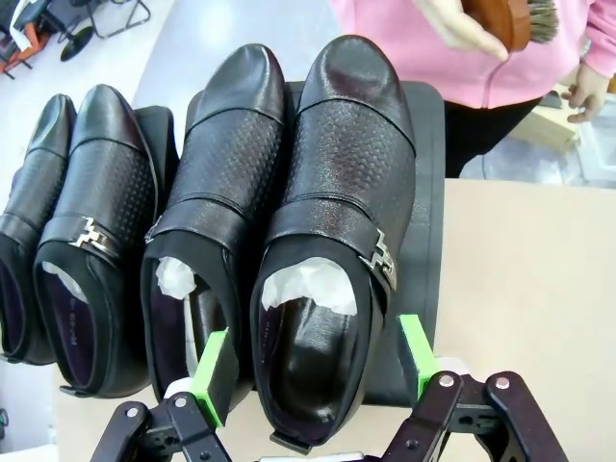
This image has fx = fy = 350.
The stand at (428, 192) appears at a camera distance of 9.6 in.
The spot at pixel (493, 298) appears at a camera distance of 12.2 in.
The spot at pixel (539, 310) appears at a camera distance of 11.6 in.
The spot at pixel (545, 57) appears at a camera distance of 13.6 in.
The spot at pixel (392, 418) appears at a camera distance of 11.8 in.
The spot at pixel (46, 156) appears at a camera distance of 10.3 in.
